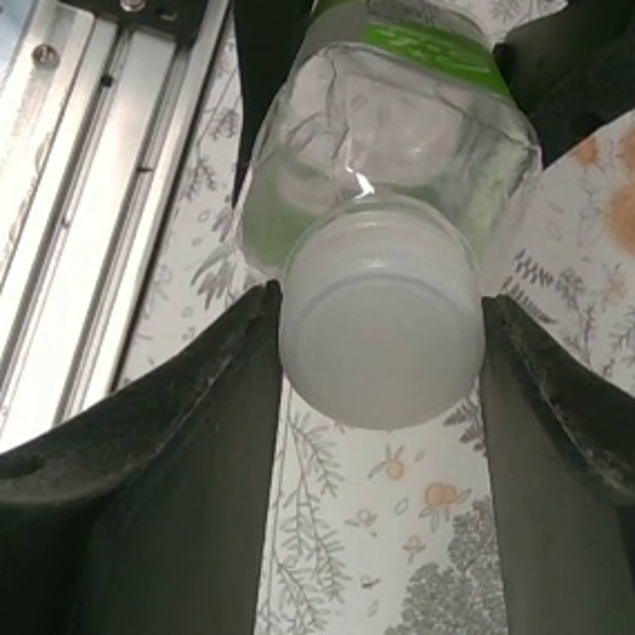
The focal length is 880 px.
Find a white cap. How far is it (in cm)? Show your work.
Pixel: (382, 315)
Opposite edges: (382, 203), (382, 428)
Apparent size = 428 − 203 = 225 px
Physical size ≈ 3.8 cm
Distance = focal length × physical size / apparent size = 880 × 3.8 / 225 = 14.9 cm
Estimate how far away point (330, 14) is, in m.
0.202
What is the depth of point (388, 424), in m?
0.144
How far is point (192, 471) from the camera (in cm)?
8.0
